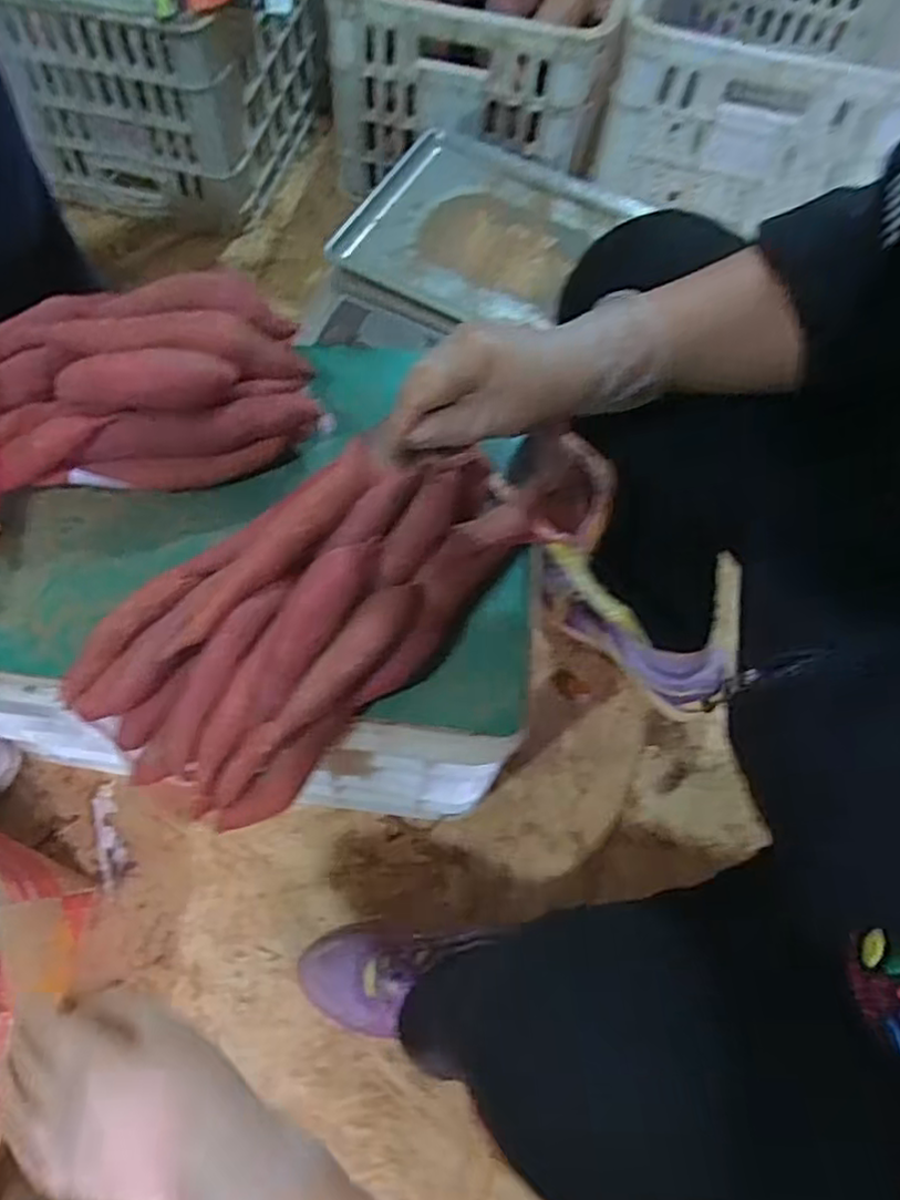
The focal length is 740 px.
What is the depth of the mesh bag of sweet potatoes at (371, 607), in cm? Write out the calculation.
Edge pixels: (137, 784), (548, 434)
Physical size ≈ 35.7 cm
Size in pixels = √((548 − 137)² + (784 − 434)²) = 540 px
Depth = focal length × physical size ÷ size in pixels = 740 × 35.7 ÷ 540 = 48.9 cm
